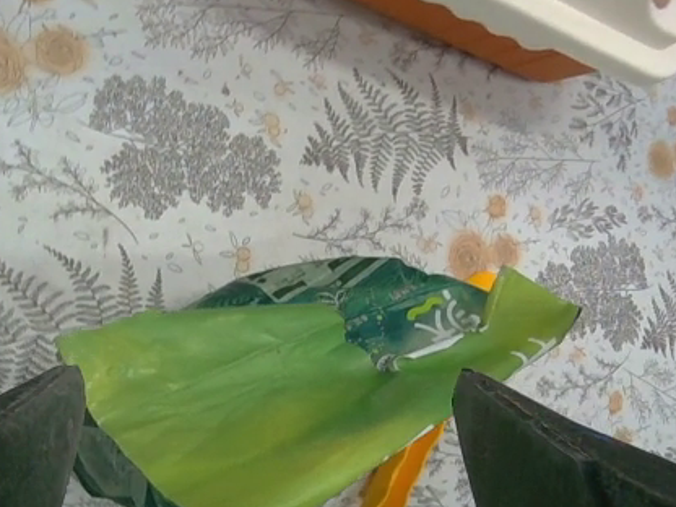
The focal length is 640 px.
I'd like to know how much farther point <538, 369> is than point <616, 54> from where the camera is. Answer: 0.088 m
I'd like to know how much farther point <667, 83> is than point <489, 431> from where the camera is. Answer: 0.571 m
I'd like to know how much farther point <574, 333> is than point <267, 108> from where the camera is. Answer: 0.137 m
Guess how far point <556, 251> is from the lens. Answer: 0.580 m
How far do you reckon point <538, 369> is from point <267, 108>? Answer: 0.315 m
